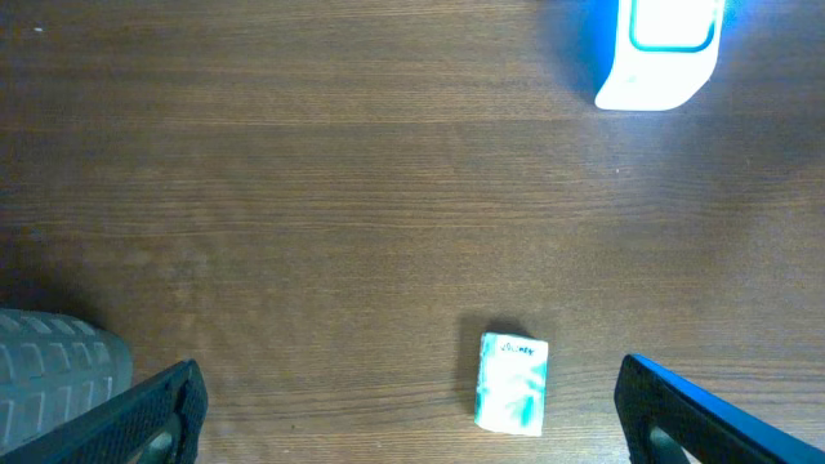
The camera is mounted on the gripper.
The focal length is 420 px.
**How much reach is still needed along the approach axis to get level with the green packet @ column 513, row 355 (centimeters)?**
about 19.5 centimeters

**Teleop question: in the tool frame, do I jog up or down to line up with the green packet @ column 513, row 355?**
down

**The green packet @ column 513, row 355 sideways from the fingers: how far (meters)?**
0.082 meters right

